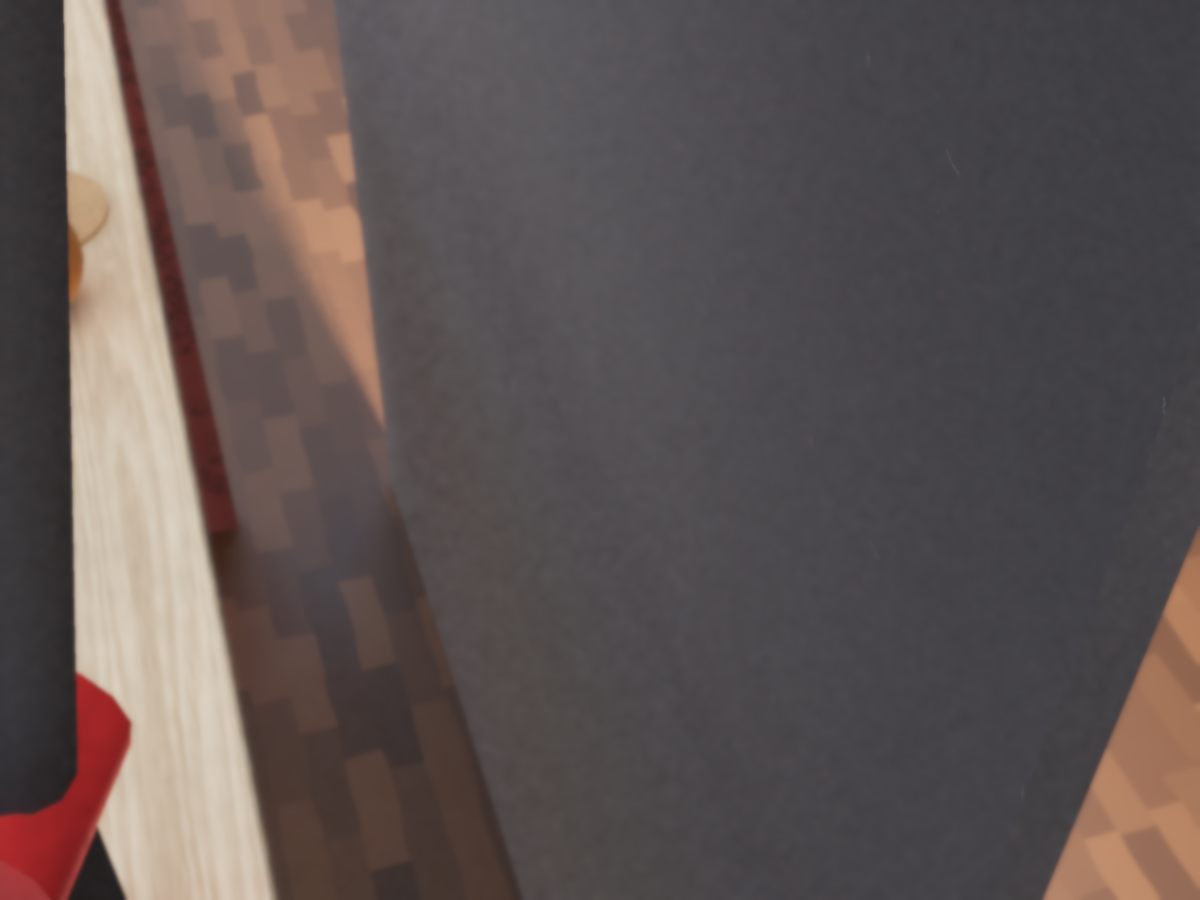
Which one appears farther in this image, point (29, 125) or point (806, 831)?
point (806, 831)

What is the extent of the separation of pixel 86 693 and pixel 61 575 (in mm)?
100

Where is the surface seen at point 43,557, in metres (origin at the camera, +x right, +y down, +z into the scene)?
(-0.128, 0.025, 0.356)

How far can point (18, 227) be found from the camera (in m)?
0.285

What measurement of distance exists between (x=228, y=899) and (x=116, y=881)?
0.134 metres

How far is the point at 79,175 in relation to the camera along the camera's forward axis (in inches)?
38.46

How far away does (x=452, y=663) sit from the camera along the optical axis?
1.582 m

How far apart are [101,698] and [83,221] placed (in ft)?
1.812

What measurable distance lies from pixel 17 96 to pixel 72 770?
23.5 cm

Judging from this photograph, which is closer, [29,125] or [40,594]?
[29,125]

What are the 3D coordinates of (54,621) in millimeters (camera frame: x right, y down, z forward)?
(-133, 42, 377)

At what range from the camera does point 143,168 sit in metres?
1.407

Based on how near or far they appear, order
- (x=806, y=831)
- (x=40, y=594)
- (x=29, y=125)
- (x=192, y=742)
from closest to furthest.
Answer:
(x=29, y=125)
(x=40, y=594)
(x=806, y=831)
(x=192, y=742)

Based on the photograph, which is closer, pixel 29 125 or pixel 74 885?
pixel 29 125

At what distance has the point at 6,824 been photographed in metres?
0.421

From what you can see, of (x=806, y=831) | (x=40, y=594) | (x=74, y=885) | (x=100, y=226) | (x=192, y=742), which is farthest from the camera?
(x=100, y=226)

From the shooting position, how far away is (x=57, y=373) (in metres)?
0.323

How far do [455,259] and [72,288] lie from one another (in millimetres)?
266

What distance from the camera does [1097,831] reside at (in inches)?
58.32

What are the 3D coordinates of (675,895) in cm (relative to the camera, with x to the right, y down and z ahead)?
(3.9, 22.9, 79.3)

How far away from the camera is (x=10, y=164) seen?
0.273 metres

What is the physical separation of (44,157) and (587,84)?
375 mm

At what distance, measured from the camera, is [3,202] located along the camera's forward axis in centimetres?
27.8
